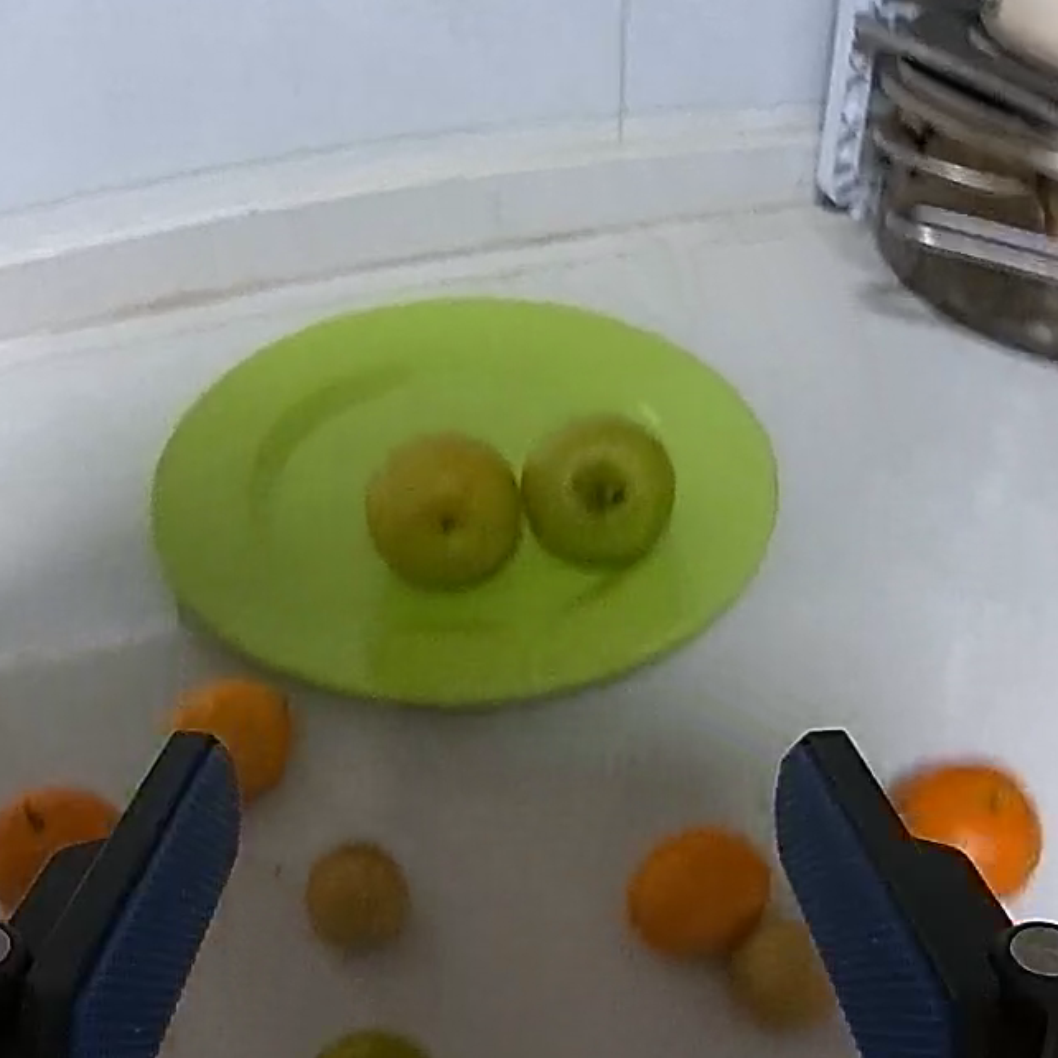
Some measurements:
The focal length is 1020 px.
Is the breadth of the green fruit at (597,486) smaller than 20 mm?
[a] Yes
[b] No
[b] No
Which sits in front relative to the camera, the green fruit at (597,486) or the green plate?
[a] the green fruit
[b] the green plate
[a] the green fruit
